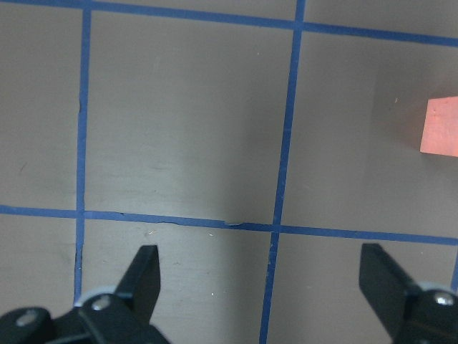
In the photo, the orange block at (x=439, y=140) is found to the right of the gripper.
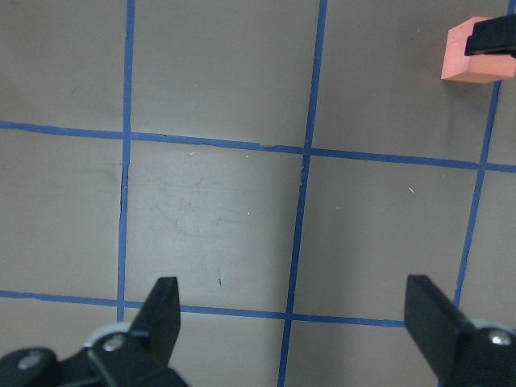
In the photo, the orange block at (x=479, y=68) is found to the right of the gripper.
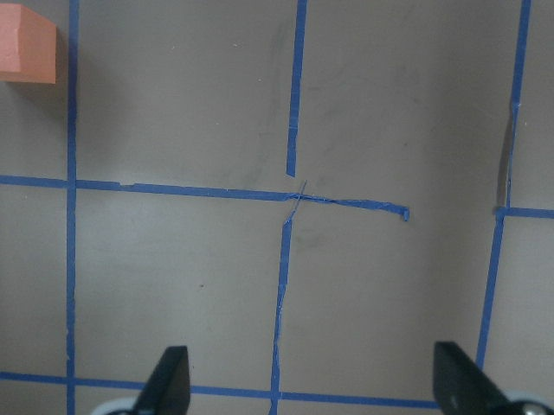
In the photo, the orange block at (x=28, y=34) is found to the left of the gripper.
